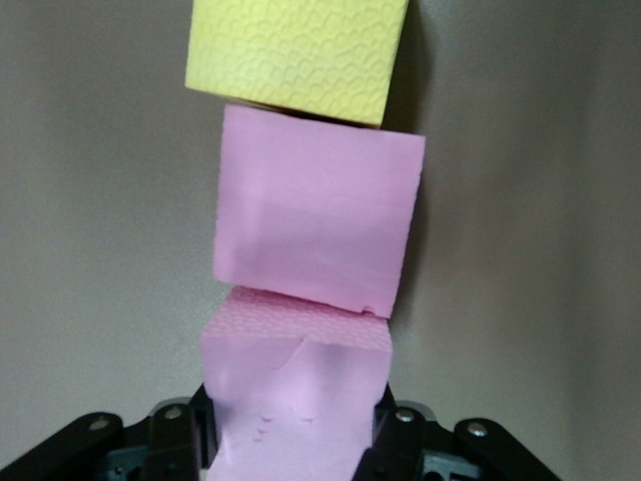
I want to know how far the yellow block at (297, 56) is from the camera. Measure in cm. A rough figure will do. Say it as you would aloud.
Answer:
eleven centimetres
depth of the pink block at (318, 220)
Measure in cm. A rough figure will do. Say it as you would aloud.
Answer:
twelve centimetres
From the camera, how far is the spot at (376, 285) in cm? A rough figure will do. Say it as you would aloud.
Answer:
thirteen centimetres
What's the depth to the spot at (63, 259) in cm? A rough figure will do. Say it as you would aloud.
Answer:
nineteen centimetres
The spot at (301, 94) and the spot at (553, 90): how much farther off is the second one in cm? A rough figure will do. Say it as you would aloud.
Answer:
five centimetres
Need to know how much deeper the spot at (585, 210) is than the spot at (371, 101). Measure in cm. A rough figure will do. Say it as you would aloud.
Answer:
seven centimetres
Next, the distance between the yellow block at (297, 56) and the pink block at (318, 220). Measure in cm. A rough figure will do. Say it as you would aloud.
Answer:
five centimetres
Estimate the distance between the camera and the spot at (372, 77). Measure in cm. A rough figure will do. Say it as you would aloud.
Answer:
eleven centimetres
